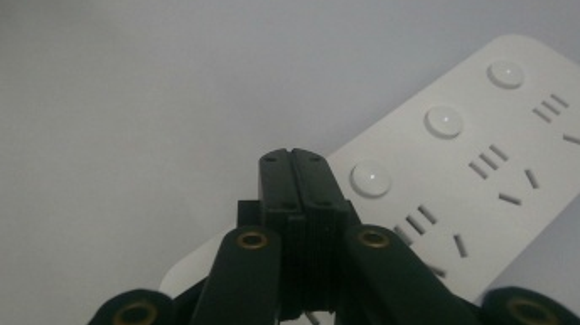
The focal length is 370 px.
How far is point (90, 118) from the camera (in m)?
0.18
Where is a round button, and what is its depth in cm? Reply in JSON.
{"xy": [506, 76], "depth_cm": 15.6}
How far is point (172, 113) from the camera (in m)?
0.18
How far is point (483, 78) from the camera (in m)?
0.16
